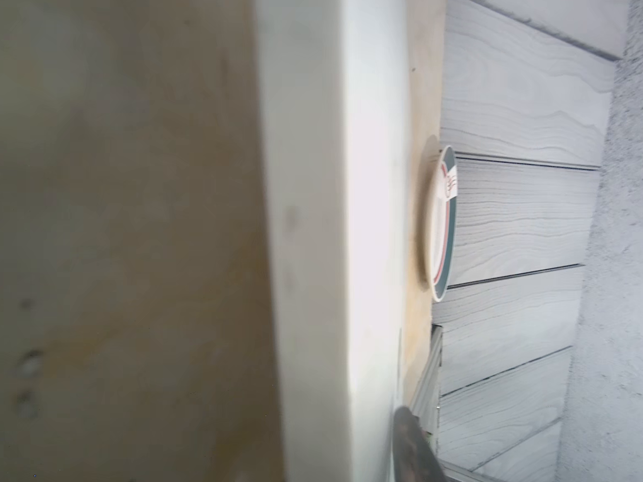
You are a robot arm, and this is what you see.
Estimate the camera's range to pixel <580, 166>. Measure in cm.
39.8

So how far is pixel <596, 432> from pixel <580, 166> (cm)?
44.2

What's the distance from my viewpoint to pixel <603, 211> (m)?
0.397

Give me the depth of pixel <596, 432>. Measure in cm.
43.0

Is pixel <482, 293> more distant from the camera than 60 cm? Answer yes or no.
no

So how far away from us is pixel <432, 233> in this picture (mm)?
247

